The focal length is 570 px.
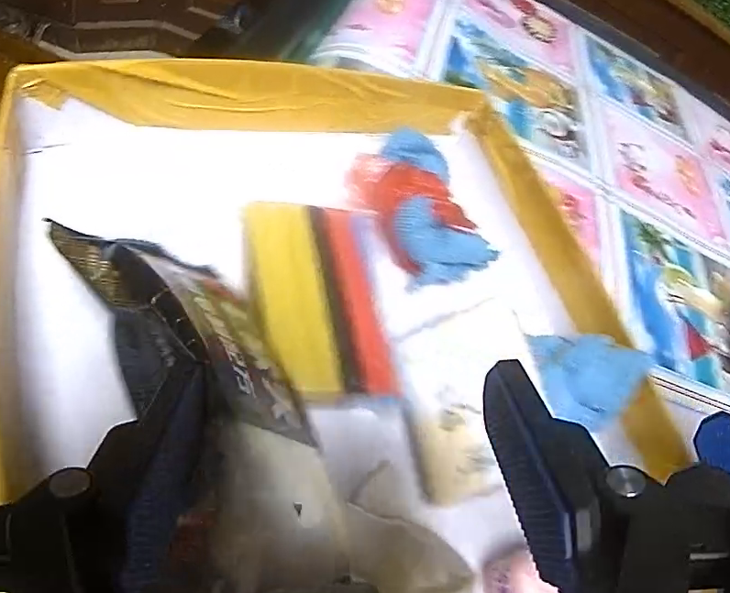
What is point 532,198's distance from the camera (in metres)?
0.268

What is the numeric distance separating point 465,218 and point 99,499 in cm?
19.0

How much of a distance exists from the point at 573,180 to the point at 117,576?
0.367 metres

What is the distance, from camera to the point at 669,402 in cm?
28.3

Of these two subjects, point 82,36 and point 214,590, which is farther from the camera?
point 82,36

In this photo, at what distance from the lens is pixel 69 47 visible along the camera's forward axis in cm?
124.9

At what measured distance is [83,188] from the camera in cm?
20.5

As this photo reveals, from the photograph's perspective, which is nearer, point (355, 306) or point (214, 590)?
point (214, 590)

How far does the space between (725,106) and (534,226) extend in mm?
588

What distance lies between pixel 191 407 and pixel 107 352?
0.092m

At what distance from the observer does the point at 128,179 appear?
21.6cm

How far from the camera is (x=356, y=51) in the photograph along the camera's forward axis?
1.114ft

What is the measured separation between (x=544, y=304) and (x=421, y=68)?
0.187 m

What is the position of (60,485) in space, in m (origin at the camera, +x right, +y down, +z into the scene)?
(-0.045, 0.030, 0.073)

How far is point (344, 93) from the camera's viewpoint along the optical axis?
0.251 meters

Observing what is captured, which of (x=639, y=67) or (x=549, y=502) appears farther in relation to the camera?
(x=639, y=67)

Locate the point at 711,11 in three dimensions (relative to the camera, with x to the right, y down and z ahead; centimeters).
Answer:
(87.3, -67.1, 107.3)

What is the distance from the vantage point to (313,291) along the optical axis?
203 millimetres

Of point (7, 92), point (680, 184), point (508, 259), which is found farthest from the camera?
point (680, 184)

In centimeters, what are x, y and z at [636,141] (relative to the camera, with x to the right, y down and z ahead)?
(24.1, -13.0, 44.3)

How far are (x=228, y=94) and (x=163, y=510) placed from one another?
0.187 metres

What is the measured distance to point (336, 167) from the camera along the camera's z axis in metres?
0.257

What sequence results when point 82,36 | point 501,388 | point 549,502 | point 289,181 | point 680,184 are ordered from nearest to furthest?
point 549,502
point 501,388
point 289,181
point 680,184
point 82,36
